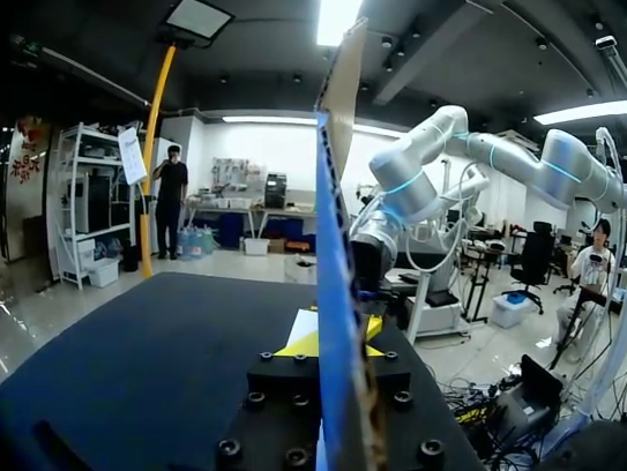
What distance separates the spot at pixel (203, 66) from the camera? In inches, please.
131.0 in.

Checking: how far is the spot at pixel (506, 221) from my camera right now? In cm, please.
406.8 cm.

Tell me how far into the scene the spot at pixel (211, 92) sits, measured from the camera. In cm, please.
407.7 cm.

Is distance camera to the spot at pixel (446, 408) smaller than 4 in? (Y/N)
N.

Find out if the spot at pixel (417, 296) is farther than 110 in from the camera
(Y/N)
N.

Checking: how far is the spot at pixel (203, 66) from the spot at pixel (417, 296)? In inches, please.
188.8 in.

